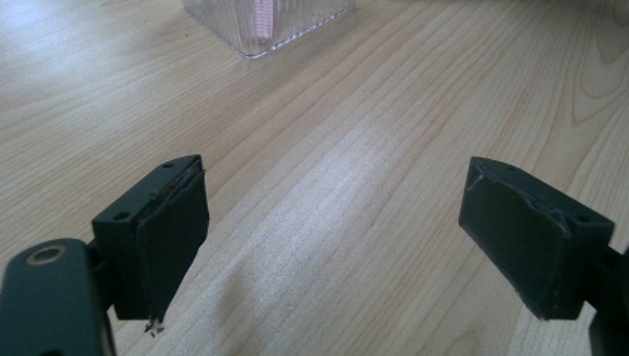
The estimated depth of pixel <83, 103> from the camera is 0.17 m.
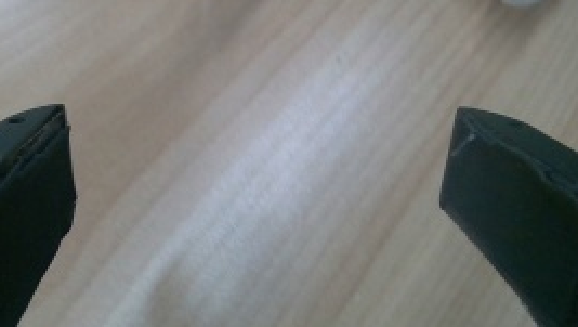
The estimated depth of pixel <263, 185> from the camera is 0.16 m.
